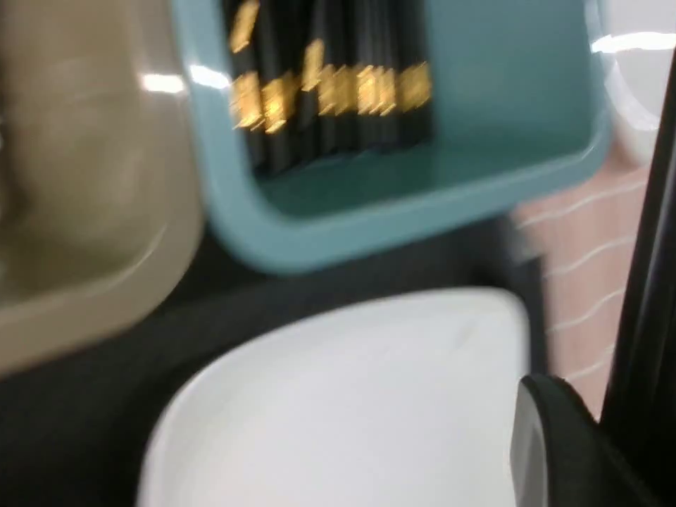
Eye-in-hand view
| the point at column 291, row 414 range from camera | 30.3 cm. |
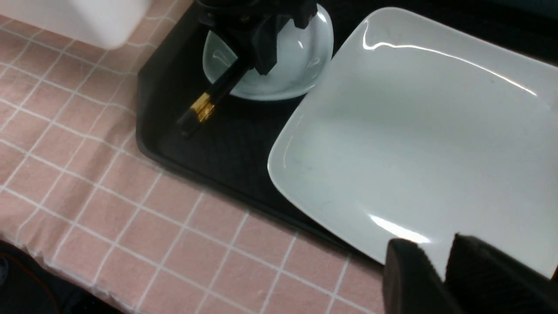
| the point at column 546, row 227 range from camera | 32.3 cm. |
